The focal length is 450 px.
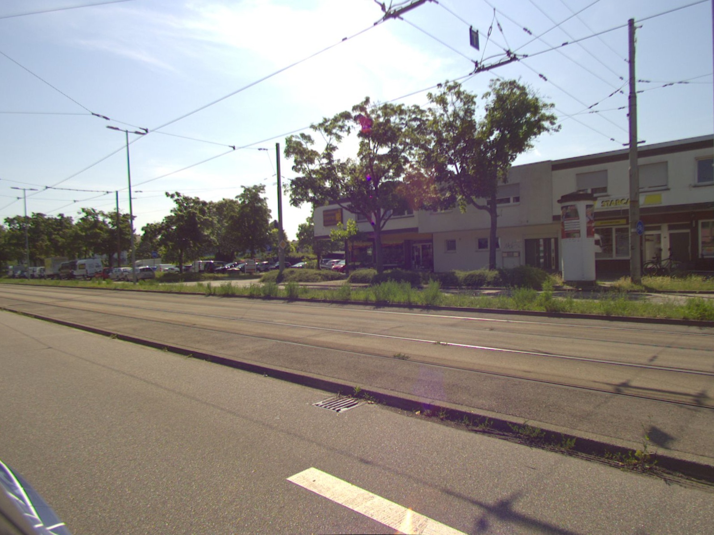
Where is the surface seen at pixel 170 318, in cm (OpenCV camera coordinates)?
(-553, 146, 1345)

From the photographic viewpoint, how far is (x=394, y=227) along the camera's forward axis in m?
35.4

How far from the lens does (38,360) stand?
792 cm

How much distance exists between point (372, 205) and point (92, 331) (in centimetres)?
1788

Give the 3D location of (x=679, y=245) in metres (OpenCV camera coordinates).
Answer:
(18.52, -1.21, 24.90)

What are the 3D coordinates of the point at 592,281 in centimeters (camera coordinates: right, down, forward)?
(1050, 61, 1949)

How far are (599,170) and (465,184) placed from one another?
9311mm

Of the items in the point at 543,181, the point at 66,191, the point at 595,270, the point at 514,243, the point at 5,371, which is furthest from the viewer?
the point at 514,243

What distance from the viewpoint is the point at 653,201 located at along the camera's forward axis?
76.2ft

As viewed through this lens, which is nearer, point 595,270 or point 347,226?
point 595,270

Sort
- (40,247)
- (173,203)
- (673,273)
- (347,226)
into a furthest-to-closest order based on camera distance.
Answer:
(40,247) → (173,203) → (347,226) → (673,273)

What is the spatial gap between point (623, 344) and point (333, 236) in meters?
34.2

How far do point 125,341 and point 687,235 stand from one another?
92.5 ft

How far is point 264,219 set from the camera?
48.4 m

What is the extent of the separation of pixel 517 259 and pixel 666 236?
8704 mm

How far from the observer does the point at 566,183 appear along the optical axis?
2636cm

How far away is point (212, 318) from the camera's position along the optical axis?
42.6ft

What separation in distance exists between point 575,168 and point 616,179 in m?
2.35

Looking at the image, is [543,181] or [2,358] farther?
[543,181]

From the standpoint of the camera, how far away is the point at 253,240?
48802 millimetres

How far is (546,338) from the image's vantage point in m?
7.70

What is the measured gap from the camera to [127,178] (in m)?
29.5

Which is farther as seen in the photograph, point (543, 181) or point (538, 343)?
point (543, 181)
